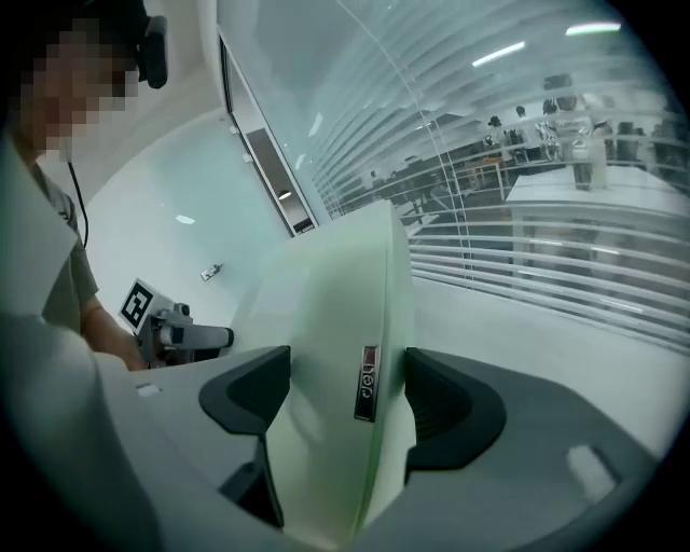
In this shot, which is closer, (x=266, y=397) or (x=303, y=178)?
(x=266, y=397)

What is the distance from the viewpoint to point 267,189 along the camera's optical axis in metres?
1.271

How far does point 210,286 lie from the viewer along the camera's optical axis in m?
1.217

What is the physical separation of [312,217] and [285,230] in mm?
898

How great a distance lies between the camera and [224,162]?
1.073 m

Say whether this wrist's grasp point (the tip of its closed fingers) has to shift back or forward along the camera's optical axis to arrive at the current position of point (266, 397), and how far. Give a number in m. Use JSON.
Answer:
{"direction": "back", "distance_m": 0.045}

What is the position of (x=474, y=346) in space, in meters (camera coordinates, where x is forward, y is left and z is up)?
(0.159, -0.157, -0.093)

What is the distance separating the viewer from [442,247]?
0.271m

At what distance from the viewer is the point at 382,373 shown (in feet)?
0.214

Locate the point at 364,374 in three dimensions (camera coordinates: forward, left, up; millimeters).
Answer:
(68, -9, -49)

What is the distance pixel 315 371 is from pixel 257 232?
59.70 inches

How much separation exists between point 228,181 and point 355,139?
144.2cm

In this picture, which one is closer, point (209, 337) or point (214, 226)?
point (209, 337)

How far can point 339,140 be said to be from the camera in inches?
12.28

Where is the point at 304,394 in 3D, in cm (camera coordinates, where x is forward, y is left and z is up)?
(8.0, 2.4, -7.2)

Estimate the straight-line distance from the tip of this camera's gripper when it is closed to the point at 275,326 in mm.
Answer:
49

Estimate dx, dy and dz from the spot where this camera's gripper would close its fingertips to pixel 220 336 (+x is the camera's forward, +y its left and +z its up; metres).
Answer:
(0.050, 0.142, -0.025)

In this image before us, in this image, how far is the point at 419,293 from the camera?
0.975 ft

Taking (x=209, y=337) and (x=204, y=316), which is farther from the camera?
(x=204, y=316)

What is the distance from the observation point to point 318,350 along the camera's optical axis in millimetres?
90

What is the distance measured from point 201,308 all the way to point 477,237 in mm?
1878

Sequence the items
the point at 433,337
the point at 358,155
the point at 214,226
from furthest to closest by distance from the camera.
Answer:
1. the point at 214,226
2. the point at 358,155
3. the point at 433,337

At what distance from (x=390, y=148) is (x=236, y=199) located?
146.7 centimetres

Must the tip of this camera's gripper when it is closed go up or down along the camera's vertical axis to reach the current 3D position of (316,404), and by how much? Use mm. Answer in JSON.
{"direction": "down", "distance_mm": 20}

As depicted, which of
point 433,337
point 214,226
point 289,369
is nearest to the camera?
point 289,369

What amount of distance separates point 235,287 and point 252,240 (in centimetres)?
45.3

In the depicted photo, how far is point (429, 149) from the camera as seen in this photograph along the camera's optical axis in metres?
0.187
